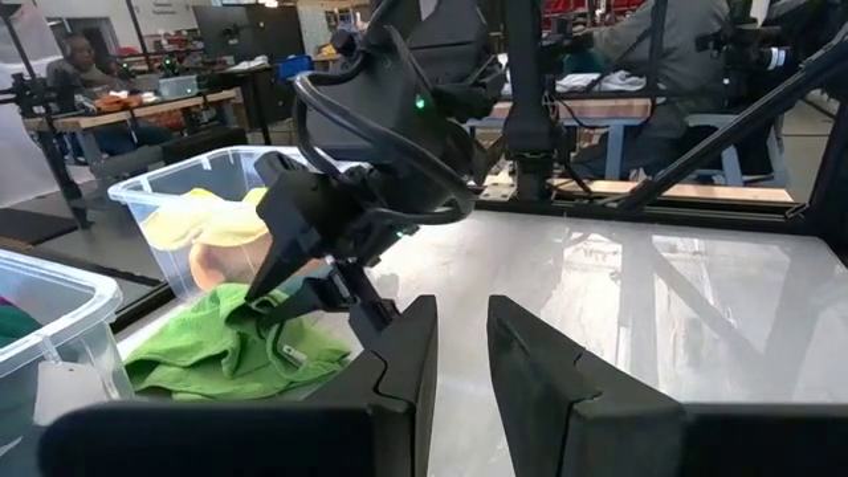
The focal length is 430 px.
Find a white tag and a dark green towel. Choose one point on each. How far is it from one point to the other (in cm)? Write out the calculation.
White tag: pixel (72, 390), depth ≈ 25.2 cm
Dark green towel: pixel (210, 358), depth ≈ 39.7 cm
Offset in the image plane ≈ 2.2 cm
Depth offset = 39.7 - 25.2 = 14.5 cm
Total distance = sqrt(offset in the image plane^2 + depth offset^2) = sqrt(2.2^2 + 14.5^2) = 14.7 cm
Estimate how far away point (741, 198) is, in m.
0.628
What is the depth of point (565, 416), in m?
0.060
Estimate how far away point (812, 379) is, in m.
0.334
